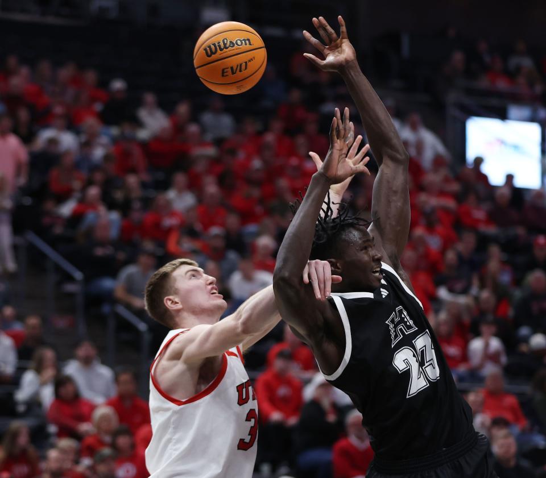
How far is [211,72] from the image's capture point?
17.7ft

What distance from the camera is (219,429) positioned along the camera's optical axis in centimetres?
449

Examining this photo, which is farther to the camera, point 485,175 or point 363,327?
point 485,175

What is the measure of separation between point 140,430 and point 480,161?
9827mm

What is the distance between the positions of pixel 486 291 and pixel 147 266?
15.5 ft

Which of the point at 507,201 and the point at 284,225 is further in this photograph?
the point at 507,201

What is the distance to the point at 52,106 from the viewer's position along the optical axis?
46.4 ft

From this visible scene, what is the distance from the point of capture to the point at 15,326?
418 inches

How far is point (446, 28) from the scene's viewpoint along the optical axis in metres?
21.2

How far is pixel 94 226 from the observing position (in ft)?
37.8

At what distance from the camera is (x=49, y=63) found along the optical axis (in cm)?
1526

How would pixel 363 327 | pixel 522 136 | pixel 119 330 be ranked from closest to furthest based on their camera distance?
pixel 363 327, pixel 119 330, pixel 522 136

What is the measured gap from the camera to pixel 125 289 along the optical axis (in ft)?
36.4

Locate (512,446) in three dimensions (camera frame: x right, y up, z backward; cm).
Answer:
(217, -188, -862)

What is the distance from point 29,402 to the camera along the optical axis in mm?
9586

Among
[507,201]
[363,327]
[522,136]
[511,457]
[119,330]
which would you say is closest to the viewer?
[363,327]

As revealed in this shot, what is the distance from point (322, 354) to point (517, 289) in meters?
10.8

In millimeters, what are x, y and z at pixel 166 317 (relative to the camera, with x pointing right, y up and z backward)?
(-542, -401, -4867)

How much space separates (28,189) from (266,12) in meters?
9.15

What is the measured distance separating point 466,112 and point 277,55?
12.8 feet

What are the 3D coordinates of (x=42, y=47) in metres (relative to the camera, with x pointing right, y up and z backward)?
(-4.06, 3.38, -16.78)

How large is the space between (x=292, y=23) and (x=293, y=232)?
55.6 feet

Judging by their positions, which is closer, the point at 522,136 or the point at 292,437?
the point at 292,437
